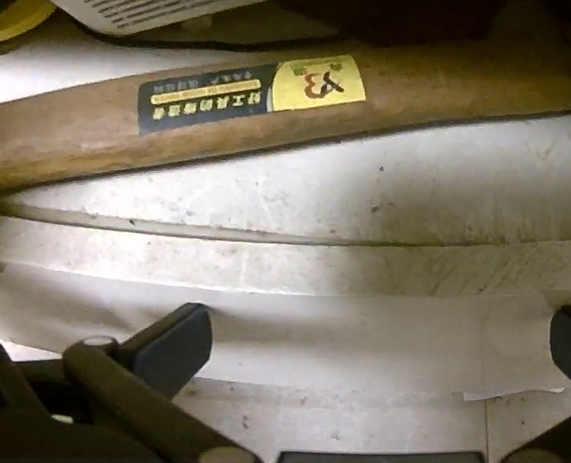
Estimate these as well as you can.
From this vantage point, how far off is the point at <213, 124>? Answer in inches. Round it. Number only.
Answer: 6
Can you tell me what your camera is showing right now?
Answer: A wooden handle with a label on it lies across a scuffed pale surface, with dark gripper parts visible along the bottom of the view.
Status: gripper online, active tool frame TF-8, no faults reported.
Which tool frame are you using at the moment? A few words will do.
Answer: Tool frame TF-8.
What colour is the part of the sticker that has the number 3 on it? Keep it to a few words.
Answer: Yellow.
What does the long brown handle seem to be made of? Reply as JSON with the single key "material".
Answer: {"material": "wood"}
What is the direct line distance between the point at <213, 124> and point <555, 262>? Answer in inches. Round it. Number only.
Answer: 4
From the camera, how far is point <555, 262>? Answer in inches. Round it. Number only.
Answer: 5
